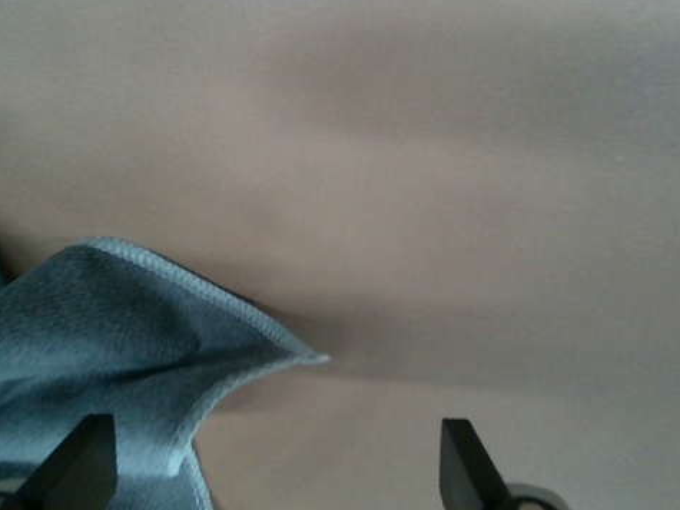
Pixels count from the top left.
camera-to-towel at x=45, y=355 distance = 17.1 centimetres
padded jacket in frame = no
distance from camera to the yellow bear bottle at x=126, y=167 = not in frame
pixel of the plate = not in this picture
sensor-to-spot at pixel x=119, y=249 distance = 19.1 centimetres
